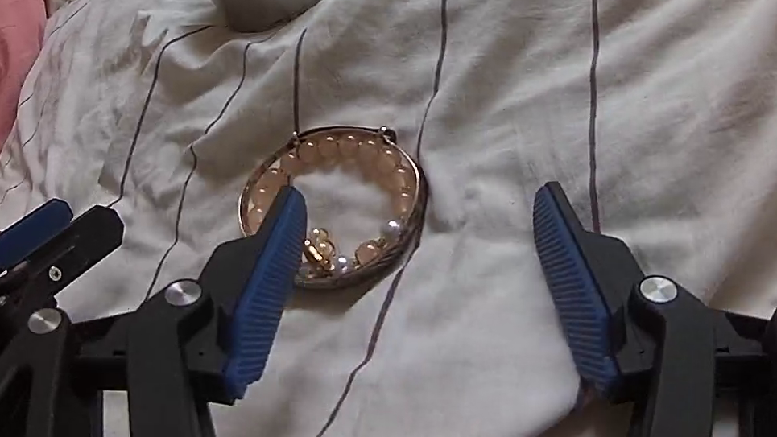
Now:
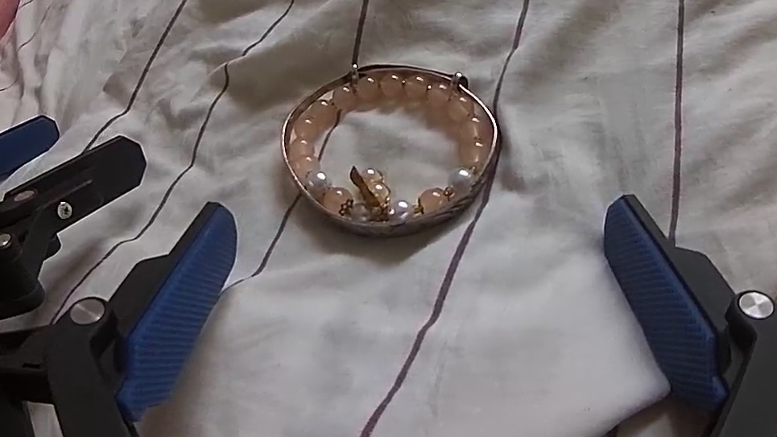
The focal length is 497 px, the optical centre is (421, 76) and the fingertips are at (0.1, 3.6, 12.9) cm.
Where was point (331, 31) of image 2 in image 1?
[271, 103]
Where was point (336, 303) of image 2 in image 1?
[291, 353]
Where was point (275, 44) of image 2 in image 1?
[227, 121]
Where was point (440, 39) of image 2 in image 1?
[368, 93]
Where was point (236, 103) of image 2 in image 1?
[204, 179]
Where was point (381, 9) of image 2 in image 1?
[312, 74]
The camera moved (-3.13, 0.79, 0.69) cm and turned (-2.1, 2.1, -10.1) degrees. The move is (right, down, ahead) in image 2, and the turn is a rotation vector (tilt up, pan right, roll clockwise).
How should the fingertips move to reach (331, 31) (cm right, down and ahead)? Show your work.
In image 1: (271, 103)
Lens distortion: small
Corrected for the turn = (271, 103) rotated by (2.1, -2.1, 10.1) degrees = (250, 56)
Disparity in x = 250 - 331 = -81 px
Pixels from centre = 250 - 421 = -171 px
Depth = (focal length · move right - pixels from centre · move ahead) / disparity = (497 · (-3.13) - (-171) · 0.69) / (-81) = (-1555.61 - (-117.99)) / (-81) = -1437.62 / (-81) = 17.7 cm
Right of the camera = (x - centre x) · depth / focal length = (331 - 421) · 17.7 / 497 = -3.2 cm
Down from the camera = (y - centre y) · depth / focal length = (31 - 76) · 17.7 / 497 = -1.6 cm
From the fingertips = (right, down, depth) - fingertips = (-3.2, -1.6, 17.7) - (0.1, 3.6, 12.9) = (-3.3, -5.2, 4.8) cm
Between the fingers? no
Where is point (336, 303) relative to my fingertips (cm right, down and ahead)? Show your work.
In image 1: (291, 353)
Lens distortion: too large to triangulate
Depth by eye ≈ 11.2 cm
Right of the camera ≈ -2.1 cm
Down from the camera ≈ 5.6 cm
From the fingertips = (right, down, depth) - fingertips = (-2.1, 5.6, 11.2) - (0.1, 3.6, 12.9) = (-2.2, 2.0, -1.7) cm
Between the fingers? maybe
